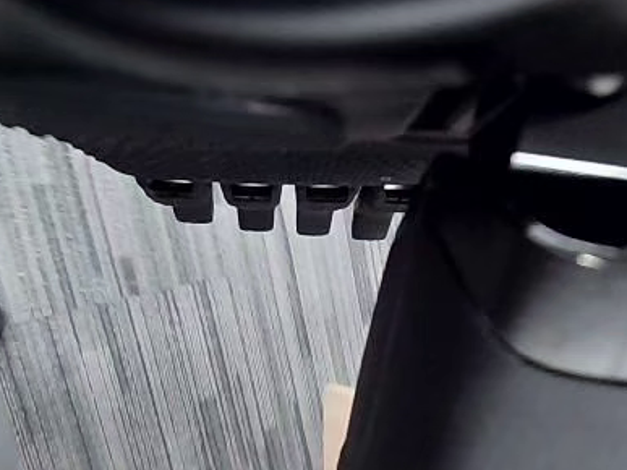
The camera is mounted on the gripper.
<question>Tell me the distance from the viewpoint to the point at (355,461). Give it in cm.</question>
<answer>I'd say 6.2cm.</answer>
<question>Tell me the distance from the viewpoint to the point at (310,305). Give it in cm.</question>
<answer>I'd say 67.1cm.</answer>
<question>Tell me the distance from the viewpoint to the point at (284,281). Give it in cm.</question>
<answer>I'd say 65.2cm.</answer>
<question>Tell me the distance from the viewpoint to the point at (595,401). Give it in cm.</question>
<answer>I'd say 4.4cm.</answer>
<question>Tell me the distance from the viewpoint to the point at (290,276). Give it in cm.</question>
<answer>I'd say 65.7cm.</answer>
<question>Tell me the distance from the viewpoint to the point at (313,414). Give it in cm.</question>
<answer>I'd say 66.8cm.</answer>
